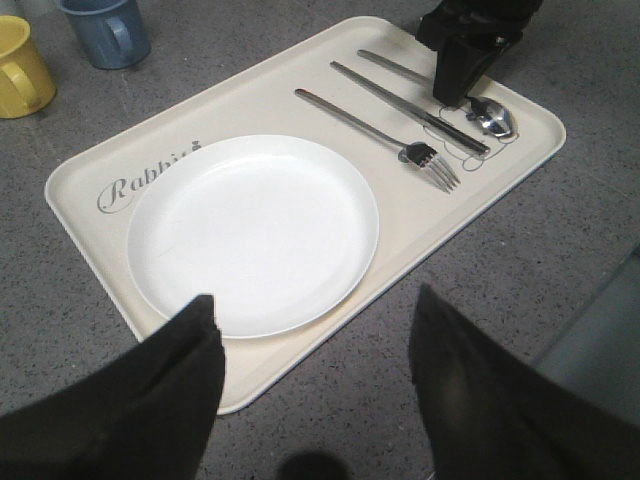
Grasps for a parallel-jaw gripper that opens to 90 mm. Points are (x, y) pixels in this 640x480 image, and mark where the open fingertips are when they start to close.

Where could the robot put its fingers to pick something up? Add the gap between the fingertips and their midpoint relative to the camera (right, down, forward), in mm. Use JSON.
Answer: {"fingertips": [[367, 145], [383, 129]], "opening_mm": 26, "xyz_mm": [49, -72, 438]}

